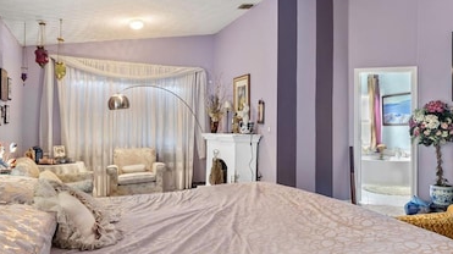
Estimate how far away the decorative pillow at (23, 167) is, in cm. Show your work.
Opposite edges: (10, 169), (39, 169)
Physical span ≈ 30.6 cm
Span in the image = 39 − 10 = 29 px
Focal length ≈ 370 px
Depth = focal length × physical span ÷ span in the image = 370 × 30.6 ÷ 29 = 390.4 cm
